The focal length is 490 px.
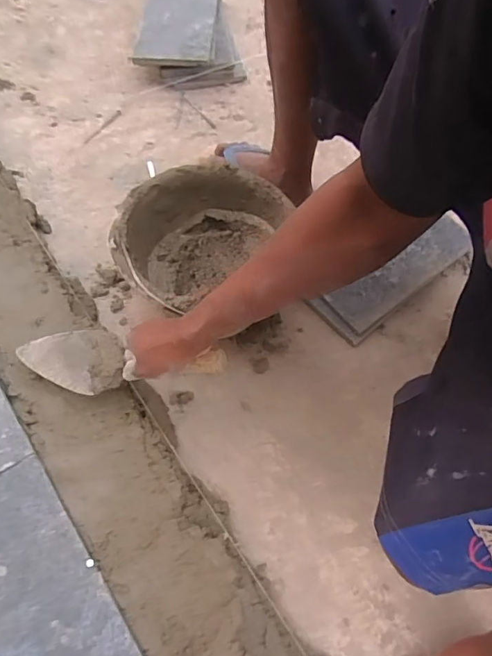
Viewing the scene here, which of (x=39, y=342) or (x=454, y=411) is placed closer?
(x=454, y=411)

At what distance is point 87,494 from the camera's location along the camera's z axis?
622mm

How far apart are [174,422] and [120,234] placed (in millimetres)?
277

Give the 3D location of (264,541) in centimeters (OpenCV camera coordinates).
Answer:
(2.7, 29.7, 64.7)

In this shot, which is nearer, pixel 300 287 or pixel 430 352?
pixel 300 287

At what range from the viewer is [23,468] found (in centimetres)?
62.0

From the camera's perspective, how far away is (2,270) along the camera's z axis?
788 millimetres

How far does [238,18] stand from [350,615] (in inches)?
49.36

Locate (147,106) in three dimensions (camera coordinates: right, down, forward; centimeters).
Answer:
(-19.4, -43.8, 105.1)

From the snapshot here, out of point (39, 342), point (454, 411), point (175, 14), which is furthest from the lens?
point (175, 14)

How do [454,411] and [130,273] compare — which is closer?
[454,411]

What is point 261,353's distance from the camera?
78.3 cm

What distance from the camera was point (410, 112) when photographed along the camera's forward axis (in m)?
0.298

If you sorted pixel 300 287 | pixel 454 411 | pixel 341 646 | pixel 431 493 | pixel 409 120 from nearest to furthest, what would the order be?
pixel 409 120 < pixel 431 493 < pixel 454 411 < pixel 300 287 < pixel 341 646

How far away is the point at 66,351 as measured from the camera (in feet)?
2.223

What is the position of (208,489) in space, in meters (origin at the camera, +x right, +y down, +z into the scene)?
(-0.051, 0.236, 0.686)

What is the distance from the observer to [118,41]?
1158mm

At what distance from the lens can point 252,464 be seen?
2.289ft

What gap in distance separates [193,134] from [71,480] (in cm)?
70.4

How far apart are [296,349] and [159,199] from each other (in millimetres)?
307

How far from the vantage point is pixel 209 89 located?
1.082 m

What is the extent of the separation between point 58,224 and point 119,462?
0.468 metres

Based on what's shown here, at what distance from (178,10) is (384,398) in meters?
0.915
